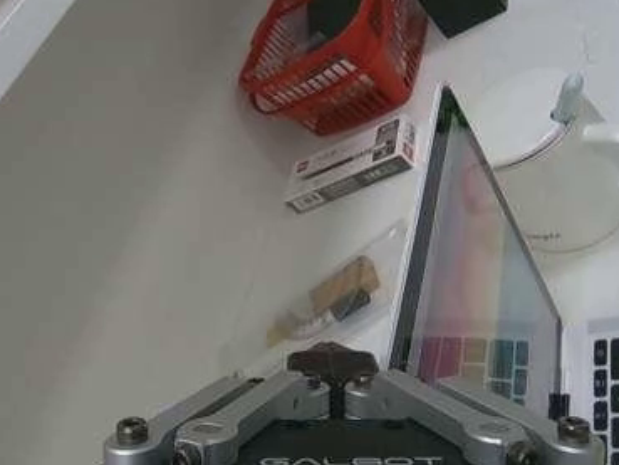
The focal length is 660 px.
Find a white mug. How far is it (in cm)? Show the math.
Location: (574, 172)
Edge pixels: (531, 71), (612, 231)
Size in the image = sqrt((612 - 531)^2 + (231 - 71)^2) = 179 px
Physical size ≈ 11.6 cm
Distance = focal length * physical size / size in the image = 660 * 11.6 / 179 = 42.8 cm
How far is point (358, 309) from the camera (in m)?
0.546
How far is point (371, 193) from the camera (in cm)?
64.0
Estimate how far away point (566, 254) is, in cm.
44.3
